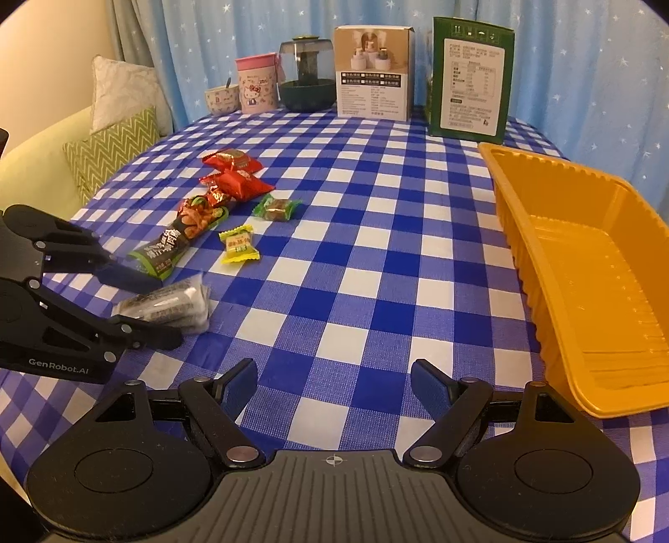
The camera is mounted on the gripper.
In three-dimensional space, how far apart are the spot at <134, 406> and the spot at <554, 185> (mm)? 369 millimeters
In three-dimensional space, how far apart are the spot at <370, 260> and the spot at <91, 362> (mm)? 203 millimeters
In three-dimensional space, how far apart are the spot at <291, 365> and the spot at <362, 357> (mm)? 43 millimeters
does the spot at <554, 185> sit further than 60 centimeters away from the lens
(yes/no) no
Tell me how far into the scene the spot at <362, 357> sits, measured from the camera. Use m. 0.184 meters
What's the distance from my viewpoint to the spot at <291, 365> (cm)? 18.3 centimeters
